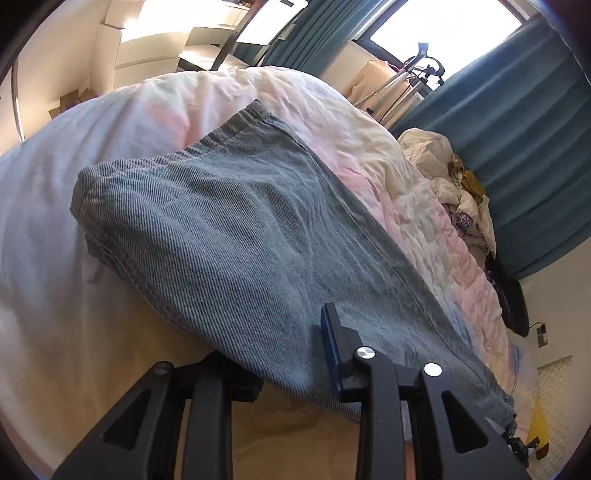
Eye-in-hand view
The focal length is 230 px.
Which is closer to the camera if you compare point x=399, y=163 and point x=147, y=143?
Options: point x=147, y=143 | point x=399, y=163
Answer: point x=147, y=143
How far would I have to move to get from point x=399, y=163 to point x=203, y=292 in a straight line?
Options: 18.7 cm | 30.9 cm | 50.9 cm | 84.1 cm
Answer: 50.9 cm
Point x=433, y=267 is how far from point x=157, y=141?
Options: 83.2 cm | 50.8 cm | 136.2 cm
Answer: 50.8 cm
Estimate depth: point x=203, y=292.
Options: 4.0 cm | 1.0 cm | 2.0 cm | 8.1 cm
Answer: 8.1 cm
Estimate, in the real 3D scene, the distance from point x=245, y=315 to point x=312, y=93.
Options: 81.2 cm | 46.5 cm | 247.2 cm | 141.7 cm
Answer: 46.5 cm
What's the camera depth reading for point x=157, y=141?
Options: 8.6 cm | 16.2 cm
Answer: 16.2 cm
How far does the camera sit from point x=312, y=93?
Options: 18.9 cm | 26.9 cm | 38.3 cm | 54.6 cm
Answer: 38.3 cm
